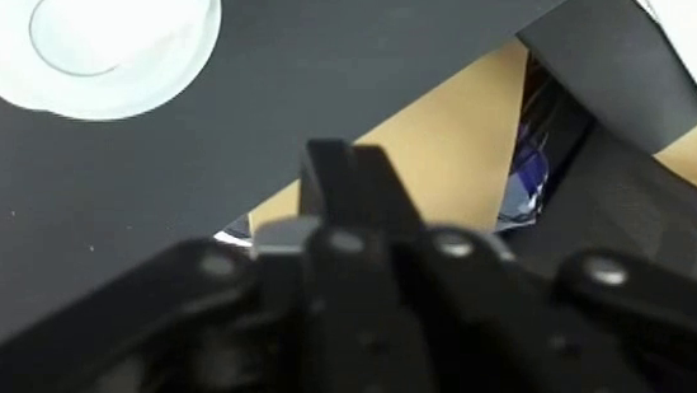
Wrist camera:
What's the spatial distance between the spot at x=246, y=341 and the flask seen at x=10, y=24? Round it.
22 centimetres
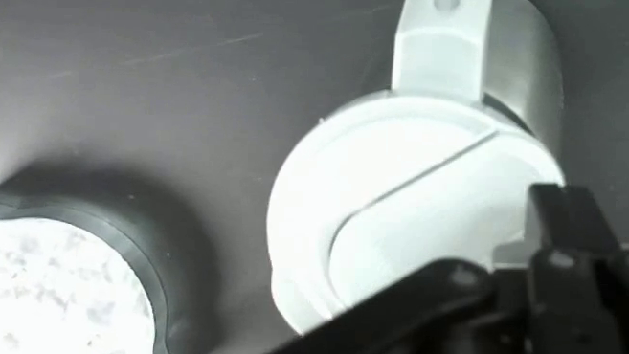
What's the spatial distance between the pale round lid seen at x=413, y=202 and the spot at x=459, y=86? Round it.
4 centimetres
